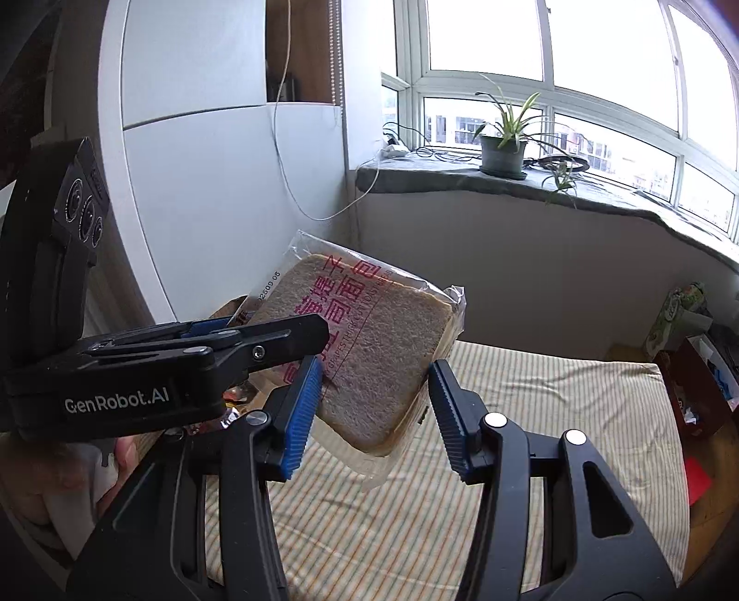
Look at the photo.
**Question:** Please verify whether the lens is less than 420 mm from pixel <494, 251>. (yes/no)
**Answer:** No

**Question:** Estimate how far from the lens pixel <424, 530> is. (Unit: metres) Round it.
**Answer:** Its depth is about 0.20 m.

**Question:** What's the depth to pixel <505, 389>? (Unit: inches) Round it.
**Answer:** That's 13 in.

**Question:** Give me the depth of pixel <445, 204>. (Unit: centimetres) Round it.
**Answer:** It's roughly 72 cm from the lens.

